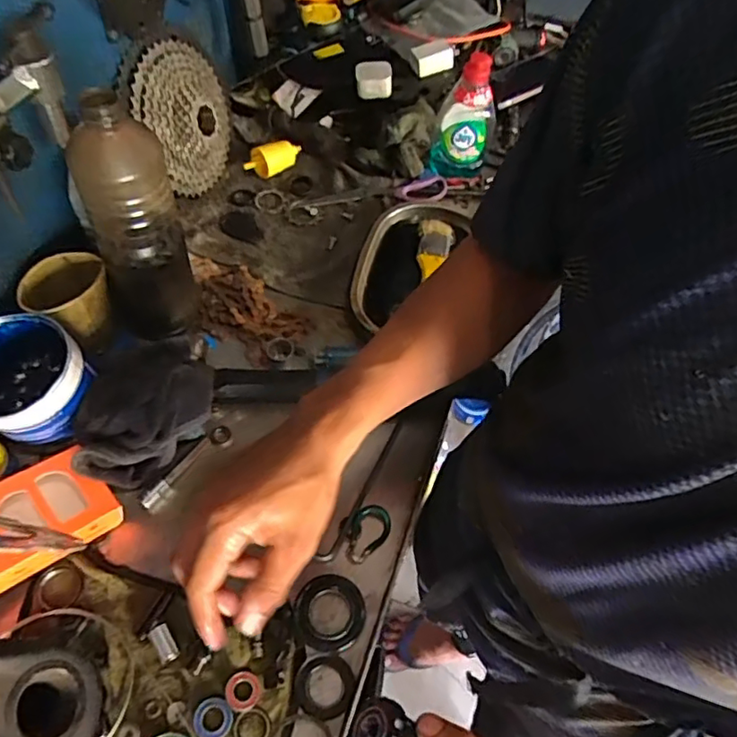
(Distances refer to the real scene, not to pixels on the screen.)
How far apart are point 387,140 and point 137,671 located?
64.5 cm

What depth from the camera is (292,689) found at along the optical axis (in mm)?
477

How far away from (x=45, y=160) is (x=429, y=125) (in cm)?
44.9

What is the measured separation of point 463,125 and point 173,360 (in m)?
0.455

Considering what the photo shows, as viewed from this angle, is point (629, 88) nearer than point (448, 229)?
Yes

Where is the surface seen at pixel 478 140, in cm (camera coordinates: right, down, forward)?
(14.1, -29.2, 75.4)

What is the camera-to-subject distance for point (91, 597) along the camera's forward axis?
0.511 m

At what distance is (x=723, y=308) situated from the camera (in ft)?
0.711

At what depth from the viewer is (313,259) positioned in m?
0.716

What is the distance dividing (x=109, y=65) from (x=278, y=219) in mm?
242

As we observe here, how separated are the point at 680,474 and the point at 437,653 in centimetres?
111.3

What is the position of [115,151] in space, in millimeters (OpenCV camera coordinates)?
(-193, -165, 448)

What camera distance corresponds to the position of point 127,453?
1.687ft

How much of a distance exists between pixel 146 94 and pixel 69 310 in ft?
0.832

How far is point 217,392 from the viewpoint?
0.590 m

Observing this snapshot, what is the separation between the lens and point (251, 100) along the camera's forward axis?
813 millimetres

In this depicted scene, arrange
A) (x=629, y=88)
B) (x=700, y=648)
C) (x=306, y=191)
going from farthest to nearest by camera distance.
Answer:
(x=306, y=191), (x=700, y=648), (x=629, y=88)

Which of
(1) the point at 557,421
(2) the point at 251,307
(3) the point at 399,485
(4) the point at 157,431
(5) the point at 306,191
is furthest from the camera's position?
(5) the point at 306,191

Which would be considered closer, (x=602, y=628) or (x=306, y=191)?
(x=602, y=628)

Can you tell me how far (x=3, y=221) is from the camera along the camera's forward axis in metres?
0.538

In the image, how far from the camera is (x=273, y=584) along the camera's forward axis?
377mm

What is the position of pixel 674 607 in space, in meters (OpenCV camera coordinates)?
(0.154, 0.120, 0.297)

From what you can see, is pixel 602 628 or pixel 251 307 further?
pixel 251 307
